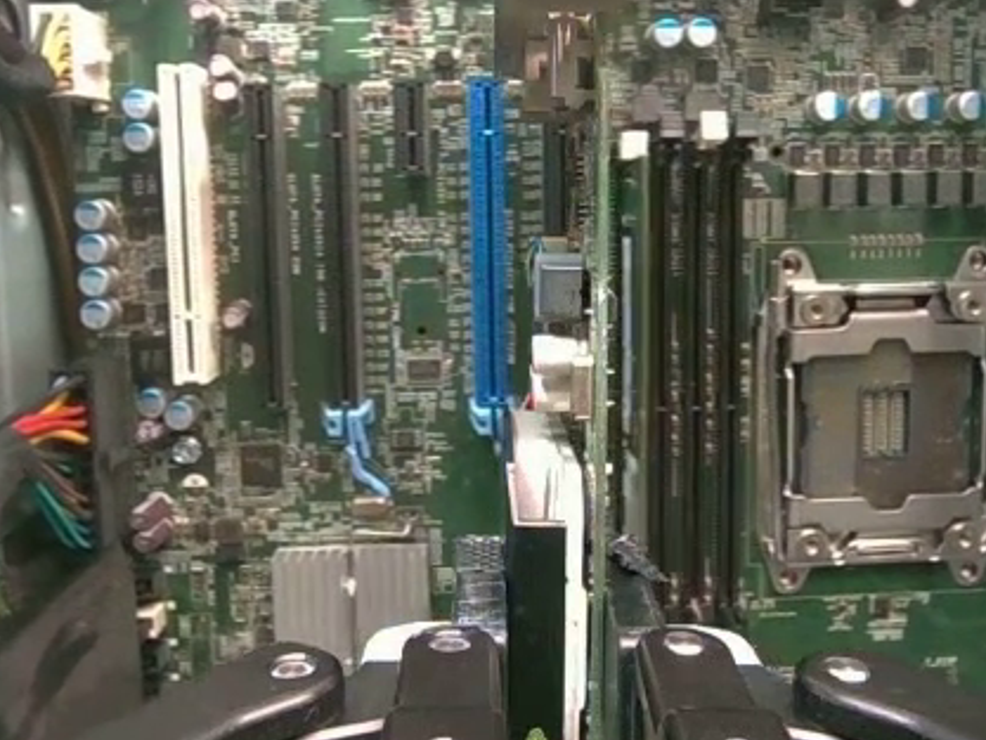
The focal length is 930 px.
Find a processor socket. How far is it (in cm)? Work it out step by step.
Position in the image: (883, 410)
Endpoints: (881, 284), (888, 563)
Apparent size = √((888 − 881)² + (563 − 284)²) = 279 px
Actual size ≈ 8.3 cm
Distance from the camera = focal length × actual size ÷ apparent size = 930 × 8.3 ÷ 279 = 27.7 cm
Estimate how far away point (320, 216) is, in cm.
26.2
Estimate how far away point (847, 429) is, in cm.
27.2
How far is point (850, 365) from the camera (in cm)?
27.0
